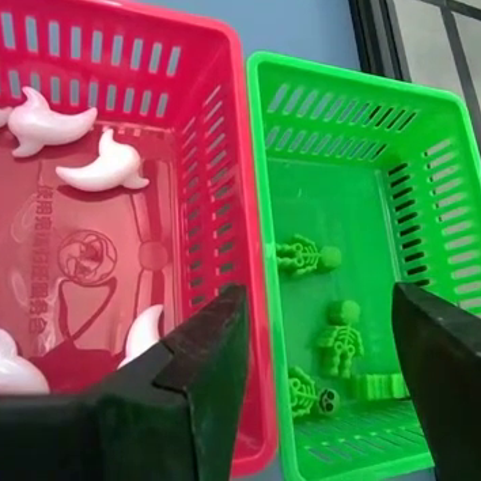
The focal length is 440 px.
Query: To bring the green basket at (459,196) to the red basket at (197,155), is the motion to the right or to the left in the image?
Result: Left.
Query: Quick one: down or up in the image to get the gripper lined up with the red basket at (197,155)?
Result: Up.
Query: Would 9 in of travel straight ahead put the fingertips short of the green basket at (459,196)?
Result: No.
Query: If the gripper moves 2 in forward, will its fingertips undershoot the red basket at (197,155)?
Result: Yes.
